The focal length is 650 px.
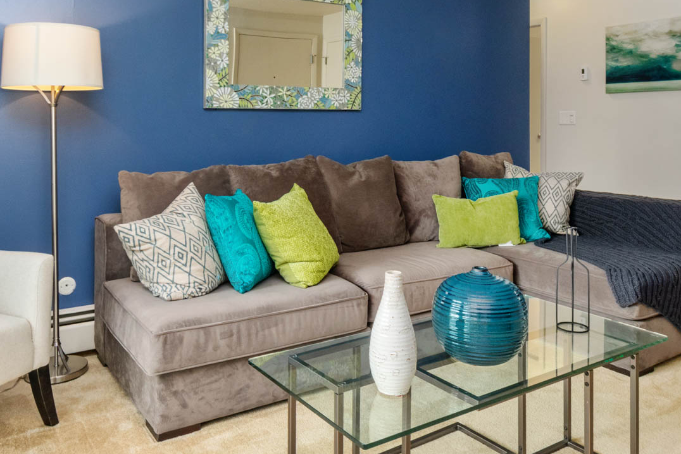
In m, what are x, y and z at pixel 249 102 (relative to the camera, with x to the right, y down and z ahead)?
(-0.49, -0.67, 3.40)

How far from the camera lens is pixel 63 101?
2.92m

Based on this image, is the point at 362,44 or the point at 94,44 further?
the point at 362,44

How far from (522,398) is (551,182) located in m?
1.84

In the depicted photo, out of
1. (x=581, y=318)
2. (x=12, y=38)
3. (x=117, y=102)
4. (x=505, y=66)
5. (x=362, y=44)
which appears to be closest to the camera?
(x=581, y=318)

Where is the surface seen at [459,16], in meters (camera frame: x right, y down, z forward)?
(0.79, -1.41, 4.23)

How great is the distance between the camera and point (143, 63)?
10.2 feet

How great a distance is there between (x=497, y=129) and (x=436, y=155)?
0.61 meters

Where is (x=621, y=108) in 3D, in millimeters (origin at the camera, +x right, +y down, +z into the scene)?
(2271, -966, 5242)

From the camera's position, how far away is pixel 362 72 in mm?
3808

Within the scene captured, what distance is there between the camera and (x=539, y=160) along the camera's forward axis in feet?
19.6

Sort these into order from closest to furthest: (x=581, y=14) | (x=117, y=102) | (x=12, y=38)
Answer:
1. (x=12, y=38)
2. (x=117, y=102)
3. (x=581, y=14)

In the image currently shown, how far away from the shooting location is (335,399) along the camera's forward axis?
167 centimetres

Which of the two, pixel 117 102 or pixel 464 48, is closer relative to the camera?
pixel 117 102

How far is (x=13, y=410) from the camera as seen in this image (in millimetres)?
2478

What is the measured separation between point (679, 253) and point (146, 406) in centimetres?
249

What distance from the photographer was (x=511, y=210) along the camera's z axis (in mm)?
3406

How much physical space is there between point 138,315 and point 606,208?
2472mm

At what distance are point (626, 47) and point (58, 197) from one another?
172 inches

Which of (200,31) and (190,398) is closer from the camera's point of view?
(190,398)

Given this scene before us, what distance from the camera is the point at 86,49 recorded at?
2593 mm

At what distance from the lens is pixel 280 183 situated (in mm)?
3095

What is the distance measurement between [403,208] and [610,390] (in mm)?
1350
